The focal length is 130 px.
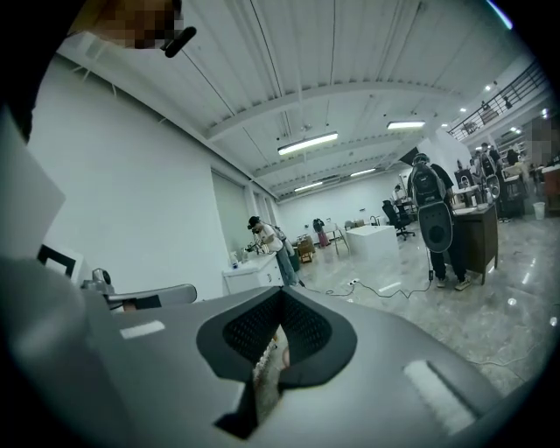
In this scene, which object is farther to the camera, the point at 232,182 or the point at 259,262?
the point at 232,182

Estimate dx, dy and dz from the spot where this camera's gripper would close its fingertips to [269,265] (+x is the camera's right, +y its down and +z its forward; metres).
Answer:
(-0.208, 0.591, 1.795)

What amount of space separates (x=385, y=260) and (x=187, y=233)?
3155 mm

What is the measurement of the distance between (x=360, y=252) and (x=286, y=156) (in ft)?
9.530

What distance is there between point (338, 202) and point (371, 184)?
1.484 m

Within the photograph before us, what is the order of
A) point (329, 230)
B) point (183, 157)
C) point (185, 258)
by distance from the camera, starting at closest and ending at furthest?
point (185, 258) < point (183, 157) < point (329, 230)

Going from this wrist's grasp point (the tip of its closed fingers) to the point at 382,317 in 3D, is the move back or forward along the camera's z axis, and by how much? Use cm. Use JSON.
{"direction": "back", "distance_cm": 5.6}

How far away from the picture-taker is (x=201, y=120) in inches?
56.44

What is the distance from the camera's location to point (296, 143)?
220.2 centimetres

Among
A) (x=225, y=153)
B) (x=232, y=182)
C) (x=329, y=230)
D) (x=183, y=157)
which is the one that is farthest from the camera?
(x=329, y=230)

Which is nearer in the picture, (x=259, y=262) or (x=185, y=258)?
(x=185, y=258)

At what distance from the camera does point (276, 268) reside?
87.38 inches

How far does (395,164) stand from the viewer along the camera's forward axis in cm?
412.2

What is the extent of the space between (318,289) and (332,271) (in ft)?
2.215

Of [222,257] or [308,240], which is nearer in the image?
[222,257]

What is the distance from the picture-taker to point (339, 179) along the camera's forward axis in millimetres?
4462

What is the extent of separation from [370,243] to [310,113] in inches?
105.65

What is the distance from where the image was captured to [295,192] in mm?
4734

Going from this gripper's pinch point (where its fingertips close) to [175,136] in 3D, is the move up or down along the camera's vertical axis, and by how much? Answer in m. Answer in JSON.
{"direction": "up", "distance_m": 1.121}

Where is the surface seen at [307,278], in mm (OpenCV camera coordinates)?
(486, 1162, 2583)

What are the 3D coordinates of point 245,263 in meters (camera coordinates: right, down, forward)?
(-0.524, 0.577, 1.750)

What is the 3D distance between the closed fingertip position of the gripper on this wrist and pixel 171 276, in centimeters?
124.9

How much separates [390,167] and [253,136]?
514.4cm

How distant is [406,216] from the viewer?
3376mm

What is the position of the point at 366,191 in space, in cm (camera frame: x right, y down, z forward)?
(297.4, -110.3, 432.7)

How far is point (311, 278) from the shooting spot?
2.509m

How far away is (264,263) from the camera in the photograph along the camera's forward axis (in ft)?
5.578
